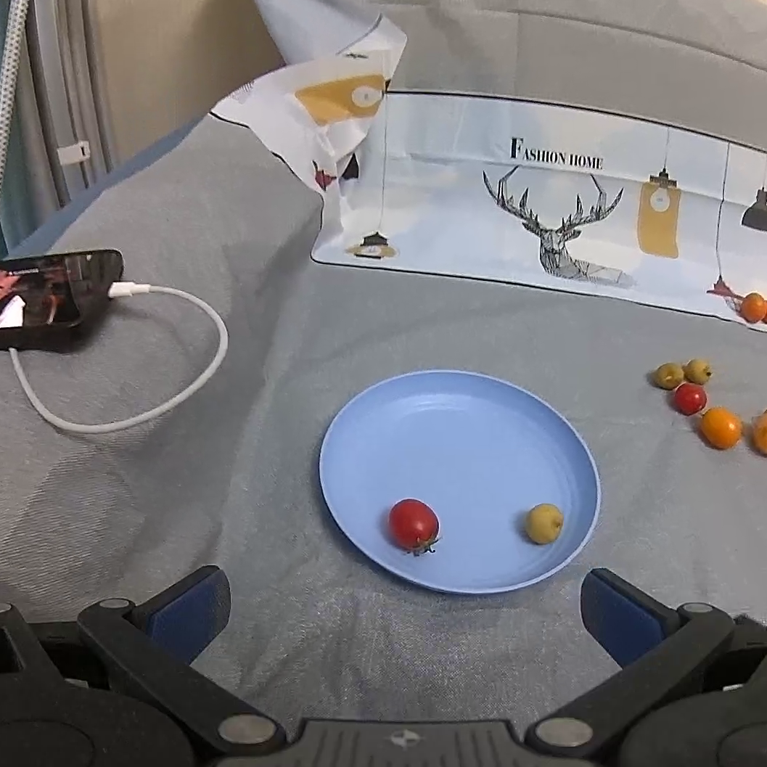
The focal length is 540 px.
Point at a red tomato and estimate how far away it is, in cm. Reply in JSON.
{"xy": [414, 528], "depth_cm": 33.2}
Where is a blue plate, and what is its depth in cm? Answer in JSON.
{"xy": [474, 446], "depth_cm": 40.6}
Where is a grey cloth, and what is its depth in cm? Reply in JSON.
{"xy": [19, 512], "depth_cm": 17.6}
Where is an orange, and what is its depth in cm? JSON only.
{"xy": [720, 427], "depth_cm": 42.9}
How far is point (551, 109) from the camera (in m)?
0.579
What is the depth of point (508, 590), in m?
0.308
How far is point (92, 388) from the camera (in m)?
0.229
